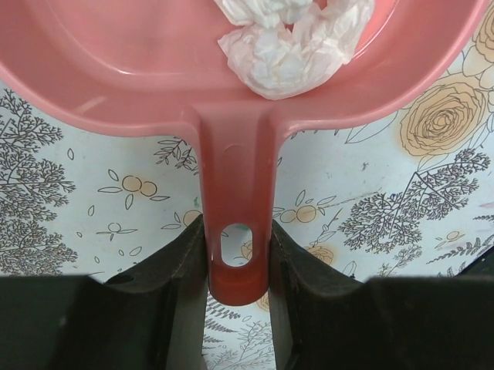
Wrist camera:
Prompt: Give me the width of the handle, please. Give it in centimetres.
Response: 2.6 centimeters

